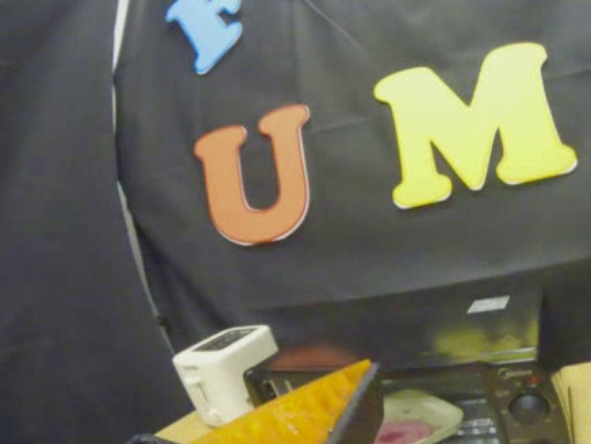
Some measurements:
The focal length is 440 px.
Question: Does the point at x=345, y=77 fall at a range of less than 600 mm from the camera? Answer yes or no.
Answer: No.

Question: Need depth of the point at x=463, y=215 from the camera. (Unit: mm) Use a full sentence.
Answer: The point at x=463, y=215 appears at a camera distance of 762 mm.

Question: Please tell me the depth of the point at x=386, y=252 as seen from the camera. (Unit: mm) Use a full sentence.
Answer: In camera coordinates, the point at x=386, y=252 has a depth of 849 mm.

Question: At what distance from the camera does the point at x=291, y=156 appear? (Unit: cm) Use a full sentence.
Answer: Looking through the camera, the point at x=291, y=156 is about 94.5 cm away.

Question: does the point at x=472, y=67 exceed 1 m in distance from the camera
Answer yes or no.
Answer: No.

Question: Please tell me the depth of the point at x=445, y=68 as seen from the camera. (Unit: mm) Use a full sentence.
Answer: The camera sees the point at x=445, y=68 at a depth of 758 mm.

